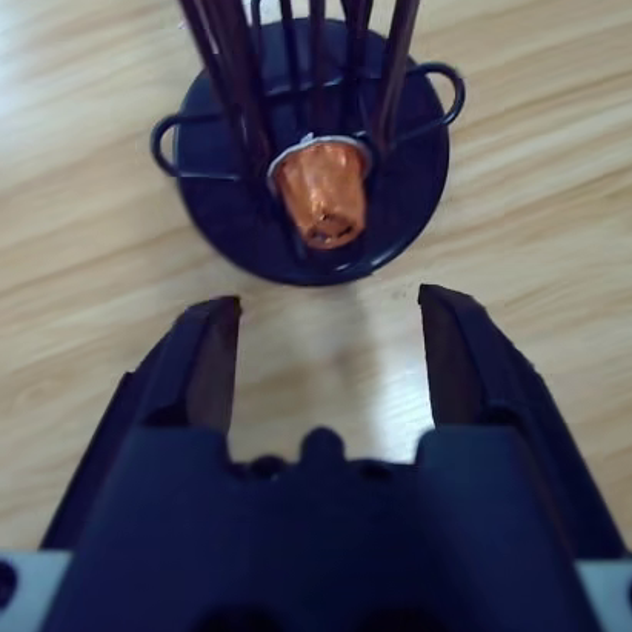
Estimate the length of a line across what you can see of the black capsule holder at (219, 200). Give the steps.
Physical size ≈ 11.0 cm
Edges: (180, 108), (460, 108)
Apparent size = 460 - 180 = 280 px
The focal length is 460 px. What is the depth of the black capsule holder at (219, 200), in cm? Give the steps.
Distance from the camera = focal length × physical size / apparent size = 460 × 11.0 / 280 = 18.1 cm
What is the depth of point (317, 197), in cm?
14.8
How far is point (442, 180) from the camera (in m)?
0.18
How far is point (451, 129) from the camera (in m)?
0.19
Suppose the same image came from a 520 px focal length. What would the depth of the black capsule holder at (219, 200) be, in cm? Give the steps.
Distance from the camera = focal length × physical size / apparent size = 520 × 11.0 / 280 = 20.4 cm
